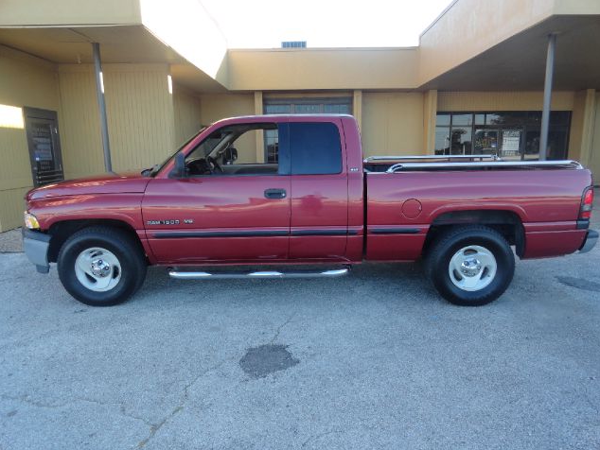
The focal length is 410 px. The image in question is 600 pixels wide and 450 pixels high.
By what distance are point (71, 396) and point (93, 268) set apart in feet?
6.06

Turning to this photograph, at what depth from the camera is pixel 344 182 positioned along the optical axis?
14.1 ft

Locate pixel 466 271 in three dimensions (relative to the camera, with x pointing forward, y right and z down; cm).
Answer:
(452, 182, 51)

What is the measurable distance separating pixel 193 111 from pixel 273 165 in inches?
402

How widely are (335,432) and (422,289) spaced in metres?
2.82

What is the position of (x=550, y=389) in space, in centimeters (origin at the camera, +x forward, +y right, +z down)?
(295, 180, 119)

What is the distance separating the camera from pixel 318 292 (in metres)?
4.92

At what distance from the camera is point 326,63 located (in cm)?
1387

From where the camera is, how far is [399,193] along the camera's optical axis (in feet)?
14.0

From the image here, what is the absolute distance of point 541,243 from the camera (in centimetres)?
441

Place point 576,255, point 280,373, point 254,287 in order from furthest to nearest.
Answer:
1. point 576,255
2. point 254,287
3. point 280,373

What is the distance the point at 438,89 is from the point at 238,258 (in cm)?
1249

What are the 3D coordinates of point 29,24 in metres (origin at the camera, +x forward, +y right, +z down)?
(6.80, -4.45, -3.31)

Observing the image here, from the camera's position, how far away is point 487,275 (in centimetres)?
452

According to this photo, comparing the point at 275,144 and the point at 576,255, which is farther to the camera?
the point at 576,255

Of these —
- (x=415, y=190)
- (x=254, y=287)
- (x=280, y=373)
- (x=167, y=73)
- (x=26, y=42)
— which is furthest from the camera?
(x=167, y=73)

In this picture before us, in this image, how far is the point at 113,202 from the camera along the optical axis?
429 cm

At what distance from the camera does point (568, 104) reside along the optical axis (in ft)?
50.5

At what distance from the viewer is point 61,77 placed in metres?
10.1

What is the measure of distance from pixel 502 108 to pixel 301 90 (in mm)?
7464

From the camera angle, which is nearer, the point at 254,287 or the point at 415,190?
the point at 415,190

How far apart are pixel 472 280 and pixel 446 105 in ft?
39.8

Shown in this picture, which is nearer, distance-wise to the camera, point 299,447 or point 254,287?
point 299,447
